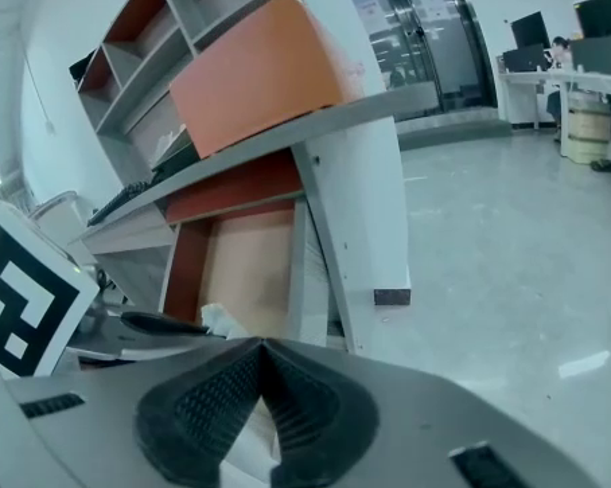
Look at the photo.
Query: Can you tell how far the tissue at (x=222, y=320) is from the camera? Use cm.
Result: 16.0
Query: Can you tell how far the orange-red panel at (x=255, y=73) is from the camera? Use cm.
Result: 11.2
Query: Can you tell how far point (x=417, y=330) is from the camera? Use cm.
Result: 73.5
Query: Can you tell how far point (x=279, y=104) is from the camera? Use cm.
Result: 12.2
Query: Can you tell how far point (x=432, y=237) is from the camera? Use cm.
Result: 111.4
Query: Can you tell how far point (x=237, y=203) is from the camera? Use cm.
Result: 19.1
